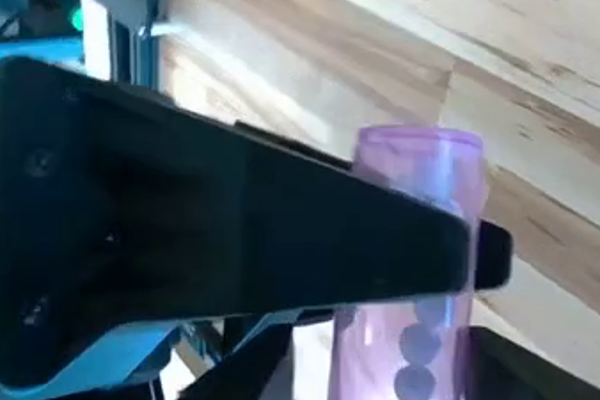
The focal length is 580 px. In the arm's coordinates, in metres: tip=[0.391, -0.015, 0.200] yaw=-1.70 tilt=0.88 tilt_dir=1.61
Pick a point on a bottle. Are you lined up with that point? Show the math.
Bottle: pixel (407, 338)
Where the gripper would land, going straight down: (388, 353)
Gap right in the picture ≈ 0.003 m
Gap up in the picture ≈ 0.005 m
Picture right, in the arm's axes = (cos(yaw), sin(yaw)) = (cos(-1.70), sin(-1.70)) = (-0.129, -0.992)
Picture up, in the arm's axes = (-sin(yaw), cos(yaw)) = (0.992, -0.129)
Move = gap right × picture right + gap up × picture up = 0.003 × (-0.129, -0.992) + 0.005 × (0.992, -0.129) = (0.005, -0.004) m
Goal = tip + move = (0.391, -0.015) + (0.005, -0.004) = (0.396, -0.019) m
Distance to move = √(0.005² + (-0.004)²) = 0.006 m
Lined up (within 0.02 m)? 0.006 < 0.02, so yes
